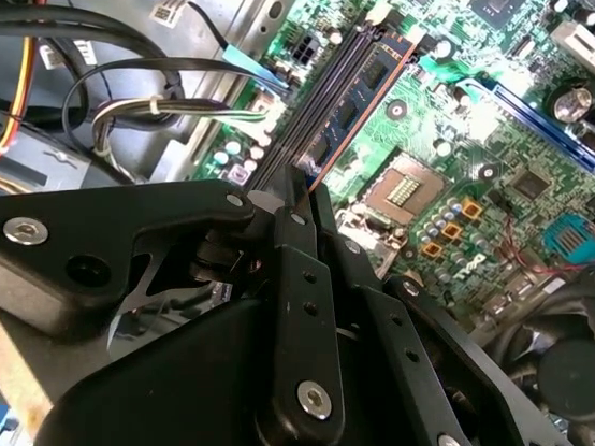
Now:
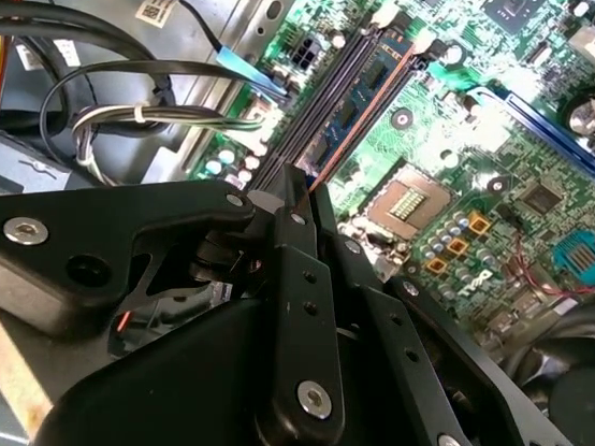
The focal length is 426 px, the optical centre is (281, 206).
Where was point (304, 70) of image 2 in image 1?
[304, 65]
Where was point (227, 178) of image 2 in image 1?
[233, 169]
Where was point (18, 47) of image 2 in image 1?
[41, 48]
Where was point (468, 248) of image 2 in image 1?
[462, 233]
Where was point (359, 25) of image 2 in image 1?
[355, 22]
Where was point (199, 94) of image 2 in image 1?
[207, 87]
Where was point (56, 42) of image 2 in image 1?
[76, 42]
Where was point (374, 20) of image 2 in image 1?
[368, 18]
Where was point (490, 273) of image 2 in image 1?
[483, 257]
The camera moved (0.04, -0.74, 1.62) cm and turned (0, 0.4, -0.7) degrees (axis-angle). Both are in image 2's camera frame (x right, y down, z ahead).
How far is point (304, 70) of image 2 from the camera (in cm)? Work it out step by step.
Same point in image 1: (304, 65)
Lens distortion: small
With the camera's turn undone = (304, 65) rotated by (0, -0.4, 0.7) degrees = (303, 65)
Parallax in y = 65 - 70 = -5 px, too small to triangulate
Estimated depth ≈ 21.0 cm
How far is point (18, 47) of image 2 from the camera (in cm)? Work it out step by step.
Same point in image 1: (41, 48)
Lens distortion: small
With the camera's turn undone = (41, 48) rotated by (0, -0.4, 0.7) degrees = (39, 44)
Parallax in x = 39 - 18 = 21 px
Pixels from centre = 39 - 281 = -242 px
Depth = (focal length · move right - pixels from centre · move ahead) / parallax = (426 · 0.04 - (-242) · 1.62) / 21 = (17.04 - (-392.04)) / 21 = 409.08 / 21 = 19.5 cm
